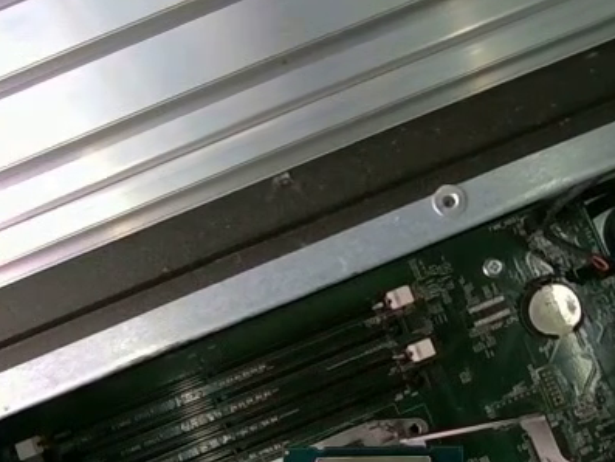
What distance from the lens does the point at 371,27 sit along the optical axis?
0.877ft

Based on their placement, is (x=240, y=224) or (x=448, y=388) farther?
(x=448, y=388)

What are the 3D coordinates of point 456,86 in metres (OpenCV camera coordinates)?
(0.062, -0.060, 0.259)

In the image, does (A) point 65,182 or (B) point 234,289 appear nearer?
(B) point 234,289

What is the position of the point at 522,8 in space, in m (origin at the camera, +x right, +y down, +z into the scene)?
(0.091, -0.094, 0.262)

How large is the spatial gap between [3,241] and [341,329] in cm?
14.9

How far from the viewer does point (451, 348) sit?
0.769 ft

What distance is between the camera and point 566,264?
9.27 inches

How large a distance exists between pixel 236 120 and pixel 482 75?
0.345ft

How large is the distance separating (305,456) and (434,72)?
175 millimetres

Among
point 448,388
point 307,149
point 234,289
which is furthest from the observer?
point 307,149

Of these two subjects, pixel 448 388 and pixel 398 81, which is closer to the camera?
pixel 448 388

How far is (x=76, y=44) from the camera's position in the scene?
274mm

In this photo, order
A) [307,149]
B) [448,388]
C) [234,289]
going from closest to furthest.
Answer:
1. [234,289]
2. [448,388]
3. [307,149]

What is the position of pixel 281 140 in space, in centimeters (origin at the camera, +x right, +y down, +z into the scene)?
(-1.1, -3.8, 26.2)

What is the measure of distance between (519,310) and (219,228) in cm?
17.2

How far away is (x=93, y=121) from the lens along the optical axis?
26.9 centimetres

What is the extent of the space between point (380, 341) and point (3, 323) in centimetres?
15.7

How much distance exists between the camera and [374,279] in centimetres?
23.9

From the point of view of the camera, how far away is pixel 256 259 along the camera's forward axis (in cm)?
9.5

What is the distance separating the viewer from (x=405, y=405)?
0.762 ft

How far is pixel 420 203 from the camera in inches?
3.70

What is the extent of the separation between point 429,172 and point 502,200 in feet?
0.040
